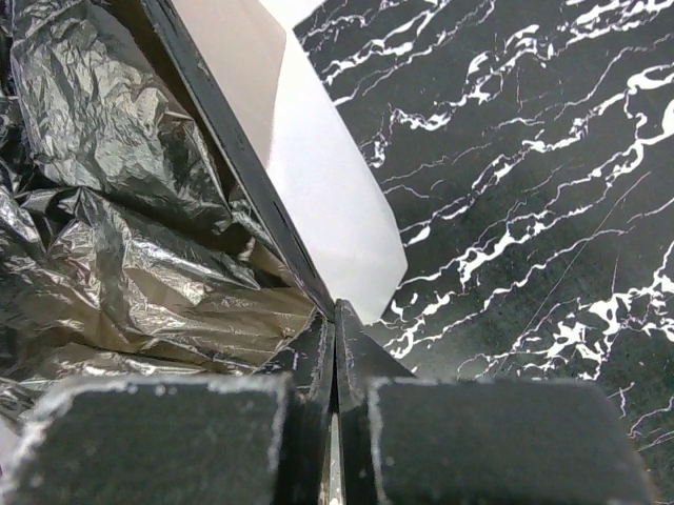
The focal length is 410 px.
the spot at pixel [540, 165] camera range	0.388 meters
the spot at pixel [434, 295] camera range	0.404 meters
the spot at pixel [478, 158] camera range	0.414 meters
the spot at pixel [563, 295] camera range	0.359 meters
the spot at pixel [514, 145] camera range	0.402 meters
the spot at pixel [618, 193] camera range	0.358 meters
